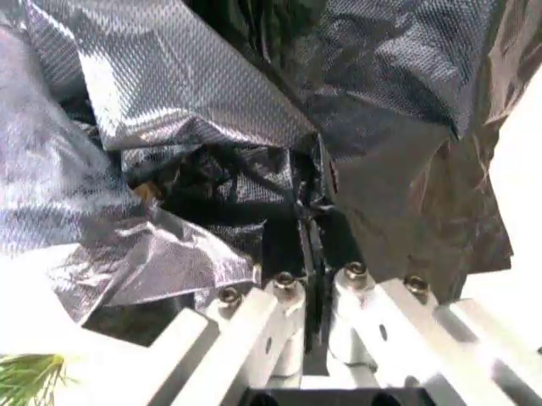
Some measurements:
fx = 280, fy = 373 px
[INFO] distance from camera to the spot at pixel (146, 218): 12.1 centimeters
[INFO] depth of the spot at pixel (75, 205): 10.7 centimeters
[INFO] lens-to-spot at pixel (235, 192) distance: 13.2 centimeters
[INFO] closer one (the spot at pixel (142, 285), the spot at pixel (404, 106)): the spot at pixel (142, 285)
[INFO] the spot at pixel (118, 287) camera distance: 12.3 centimeters
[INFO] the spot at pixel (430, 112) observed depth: 15.0 centimeters
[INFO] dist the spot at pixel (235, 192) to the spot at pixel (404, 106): 10.1 centimeters
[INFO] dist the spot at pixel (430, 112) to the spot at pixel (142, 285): 16.3 centimeters
